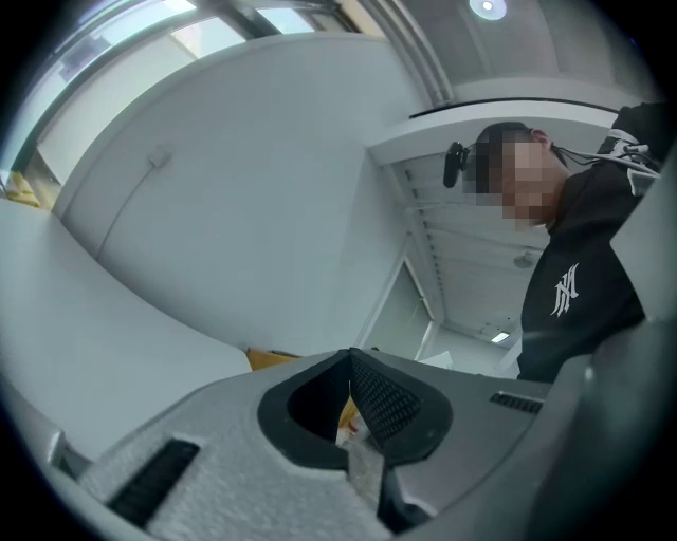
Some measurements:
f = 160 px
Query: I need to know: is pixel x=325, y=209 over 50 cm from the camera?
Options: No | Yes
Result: Yes
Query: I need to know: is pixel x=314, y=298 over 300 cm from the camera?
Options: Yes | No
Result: No
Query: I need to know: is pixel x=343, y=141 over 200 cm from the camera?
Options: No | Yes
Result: No
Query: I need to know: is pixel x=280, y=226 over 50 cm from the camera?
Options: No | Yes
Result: Yes
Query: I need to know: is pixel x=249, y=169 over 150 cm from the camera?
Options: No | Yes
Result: No
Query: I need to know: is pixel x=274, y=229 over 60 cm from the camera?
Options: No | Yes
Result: Yes
